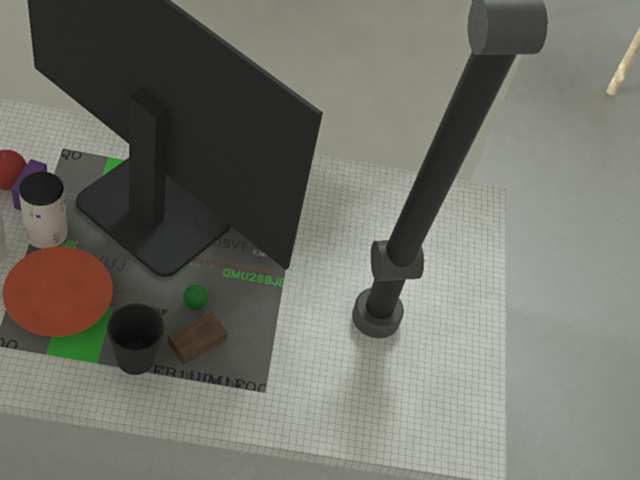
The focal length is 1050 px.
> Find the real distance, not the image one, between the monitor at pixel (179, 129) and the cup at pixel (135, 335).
1ft
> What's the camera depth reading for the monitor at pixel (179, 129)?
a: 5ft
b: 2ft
a
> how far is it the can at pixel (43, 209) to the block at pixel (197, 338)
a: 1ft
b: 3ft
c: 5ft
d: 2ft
a
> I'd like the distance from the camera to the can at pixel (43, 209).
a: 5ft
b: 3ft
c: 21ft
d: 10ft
a
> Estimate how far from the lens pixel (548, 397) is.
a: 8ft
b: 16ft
a
